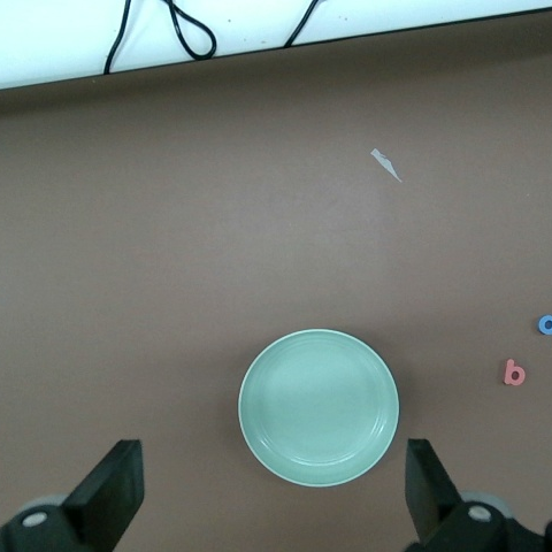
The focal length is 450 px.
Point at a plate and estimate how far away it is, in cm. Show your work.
Location: (319, 405)
Edge pixels: (238, 407), (398, 407)
Span in the image = 398 - 238 = 160 px
True span ≈ 19.8 cm
Distance = focal length × true span / span in the image = 450 × 19.8 / 160 = 55.7 cm
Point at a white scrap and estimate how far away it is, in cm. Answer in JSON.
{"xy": [377, 154], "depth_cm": 56.5}
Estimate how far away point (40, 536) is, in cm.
9.7
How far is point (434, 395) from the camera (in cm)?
57.1
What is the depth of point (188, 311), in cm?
57.5
